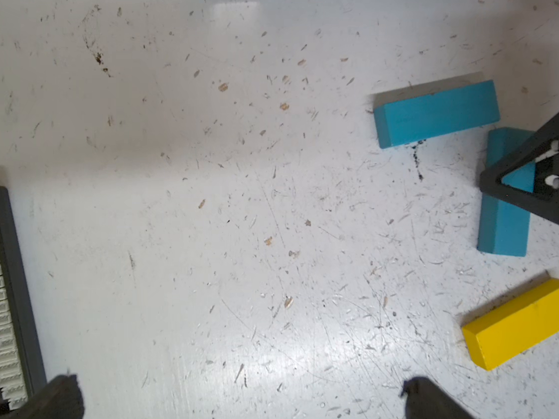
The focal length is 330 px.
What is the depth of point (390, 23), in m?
0.251
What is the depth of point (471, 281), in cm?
26.6
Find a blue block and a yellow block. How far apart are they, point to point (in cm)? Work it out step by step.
Blue block: pixel (431, 115), depth ≈ 24.1 cm
Yellow block: pixel (540, 312), depth ≈ 26.1 cm
Difference in the image plane ≈ 17.0 cm
Depth difference = 26.1 - 24.1 = 2.0 cm
Distance = sqrt(difference in the image plane^2 + depth difference^2) = sqrt(17.0^2 + 2.0^2) = 17.1 cm
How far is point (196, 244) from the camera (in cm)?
23.5
